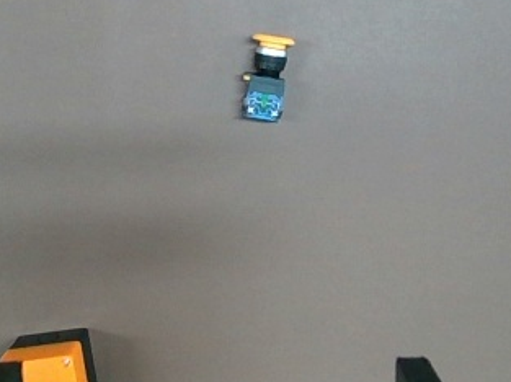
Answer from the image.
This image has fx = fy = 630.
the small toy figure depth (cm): 57
